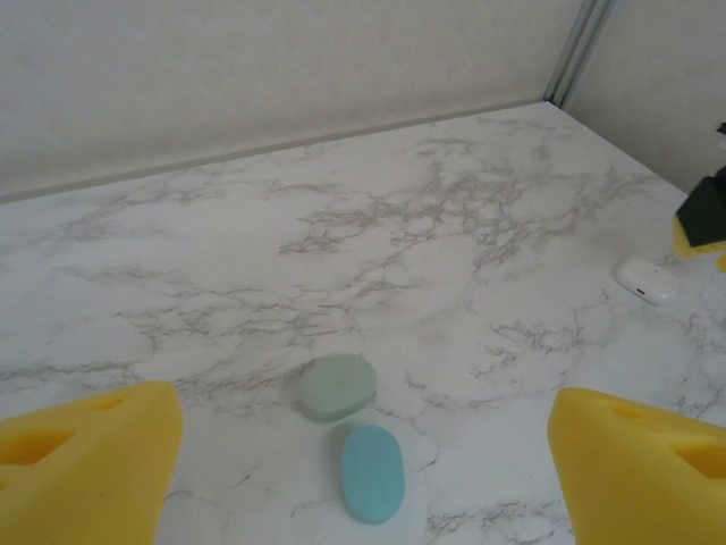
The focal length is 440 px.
<question>Compute the depth of the spot at pixel (465, 323) in camera coordinates.
(A) 87 millimeters
(B) 189 millimeters
(C) 882 millimeters
(D) 408 millimeters</question>
<answer>D</answer>
<question>What's the depth of the spot at pixel (535, 520) in this frame?
(A) 298 millimeters
(B) 201 millimeters
(C) 443 millimeters</question>
<answer>A</answer>
<question>distance from camera to the spot at pixel (554, 239)?
(A) 505 millimeters
(B) 936 millimeters
(C) 1737 millimeters
(D) 272 millimeters</question>
<answer>A</answer>
<question>I need to know: is the spot at pixel (480, 223) over 980 millimeters from the camera?
(A) Yes
(B) No</question>
<answer>B</answer>
<question>How long would a straight line from the spot at pixel (554, 239) to the spot at pixel (480, 223) be?
(A) 272 millimeters
(B) 185 millimeters
(C) 86 millimeters
(D) 126 millimeters</question>
<answer>C</answer>
